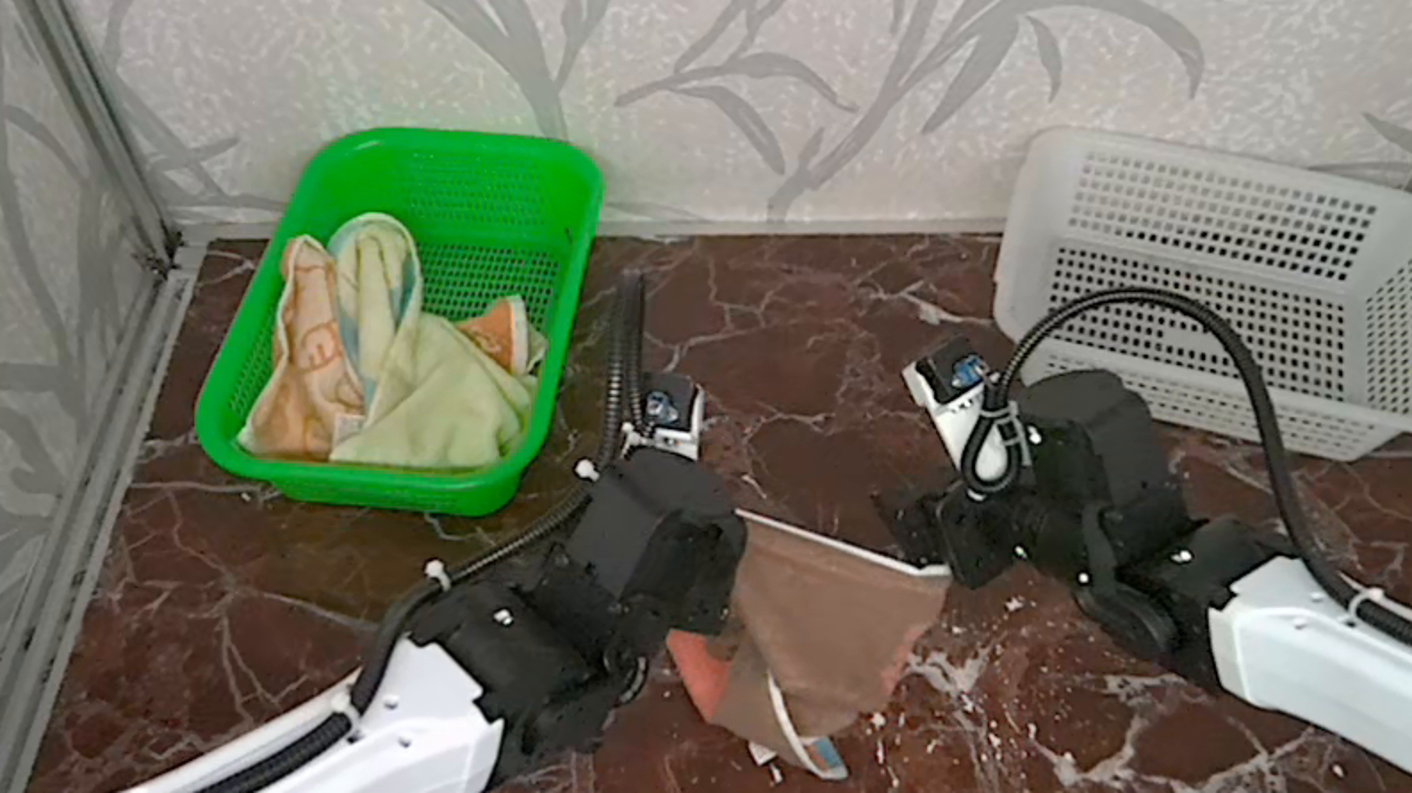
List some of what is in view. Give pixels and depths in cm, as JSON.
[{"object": "green plastic basket", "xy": [510, 216], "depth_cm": 115.4}, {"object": "peach patterned towel", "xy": [312, 398], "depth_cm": 103.3}]
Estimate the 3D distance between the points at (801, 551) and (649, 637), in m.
0.201
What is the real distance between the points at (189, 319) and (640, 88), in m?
0.457
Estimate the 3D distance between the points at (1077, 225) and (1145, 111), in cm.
11.8
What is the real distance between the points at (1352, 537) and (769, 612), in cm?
50.5
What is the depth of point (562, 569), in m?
0.632
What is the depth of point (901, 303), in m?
1.193
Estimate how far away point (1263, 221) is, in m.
1.175
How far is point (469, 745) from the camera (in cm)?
54.6
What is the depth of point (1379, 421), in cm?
99.8
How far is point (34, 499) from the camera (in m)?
1.082
